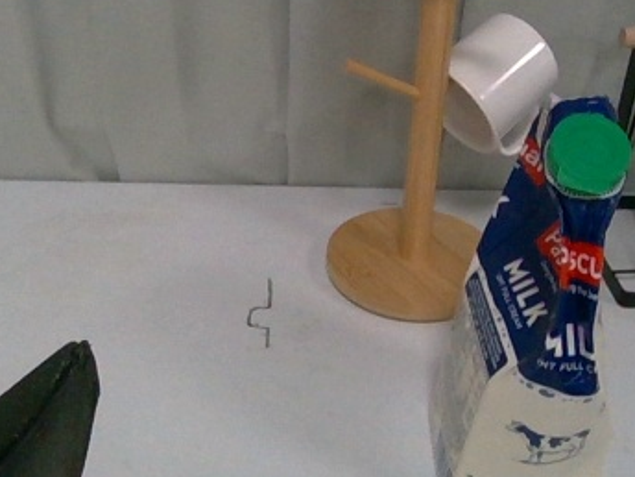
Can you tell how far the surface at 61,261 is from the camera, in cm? roughly 54.3 centimeters
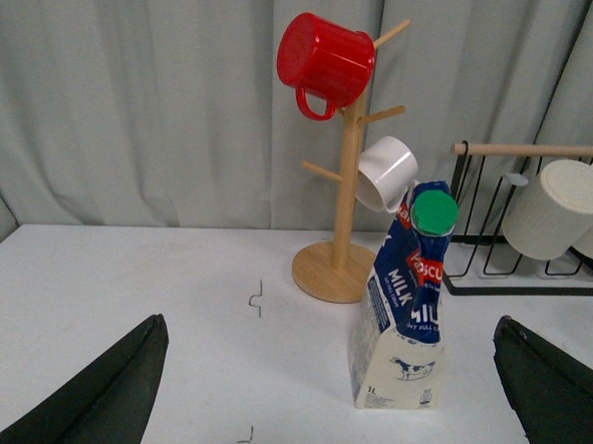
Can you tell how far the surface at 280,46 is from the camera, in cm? roughly 38.8 centimeters
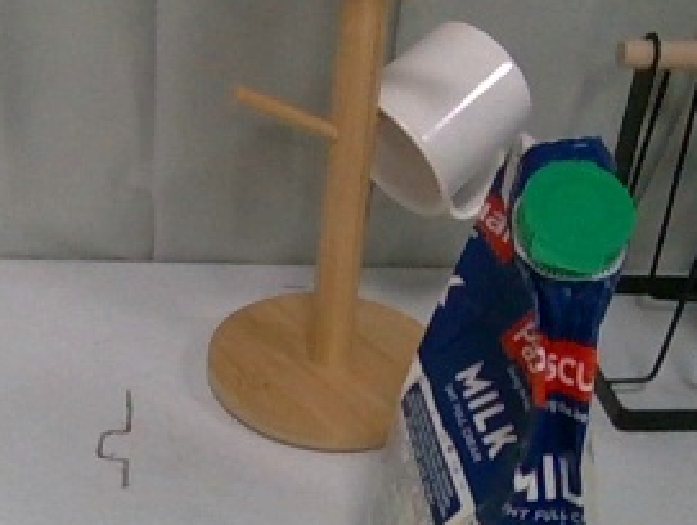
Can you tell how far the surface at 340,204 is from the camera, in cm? roughly 48.0 centimeters
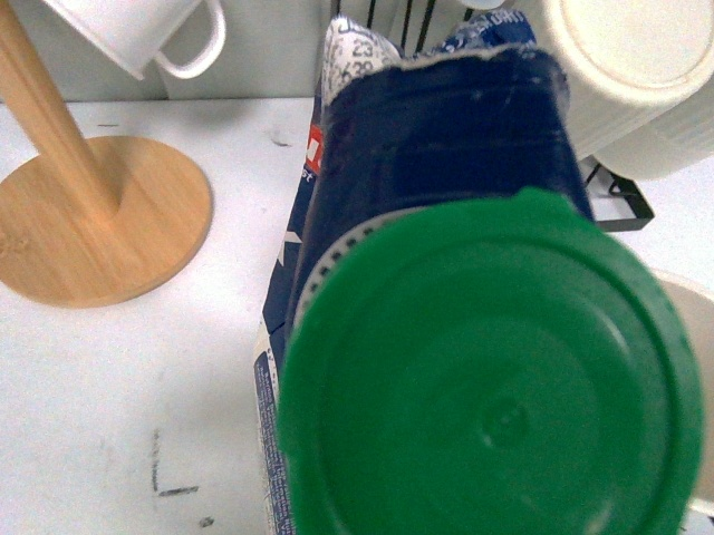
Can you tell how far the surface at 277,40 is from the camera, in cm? roughly 29.5 centimeters
